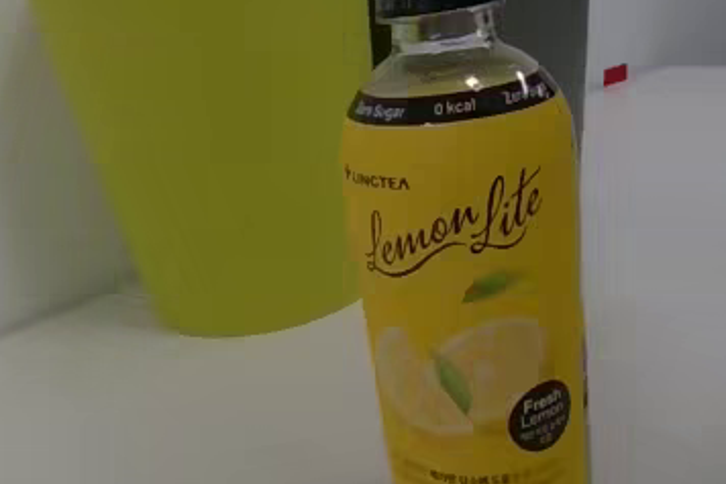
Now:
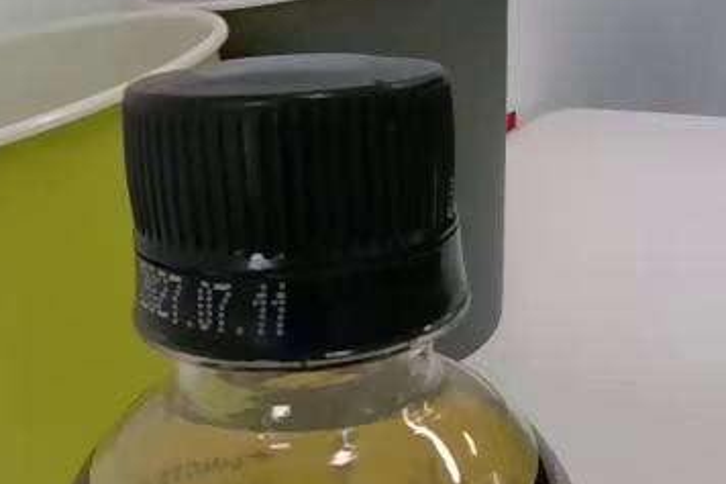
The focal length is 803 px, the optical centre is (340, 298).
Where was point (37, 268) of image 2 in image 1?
[234, 3]
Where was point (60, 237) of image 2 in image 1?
out of view
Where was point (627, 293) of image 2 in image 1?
[691, 170]
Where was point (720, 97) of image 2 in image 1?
out of view
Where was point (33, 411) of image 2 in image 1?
[219, 114]
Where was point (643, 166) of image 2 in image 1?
out of view
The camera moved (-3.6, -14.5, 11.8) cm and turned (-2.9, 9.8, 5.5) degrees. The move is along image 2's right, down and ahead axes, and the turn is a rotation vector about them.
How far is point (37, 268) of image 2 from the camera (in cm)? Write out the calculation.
Match in image 1: (234, 3)
Lens distortion: small
Corrected for the turn = (234, 3) rotated by (2.9, -9.8, -5.5) degrees = (54, -39)
Parallax in y = -39 − 268 = -307 px
Pixels from centre = -39 − 298 = -337 px
Depth = (focal length × move down − pixels from centre × move ahead) / parallax = (803 × (-14.5) − (-337) × 11.8) / (-307) = (-11643.5 − (-3976.6)) / (-307) = -7666.9 / (-307) = 25.0 cm
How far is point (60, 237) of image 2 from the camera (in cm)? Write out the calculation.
Match in image 1: out of view, so can't triangulate
Estimated depth ≈ 24.8 cm
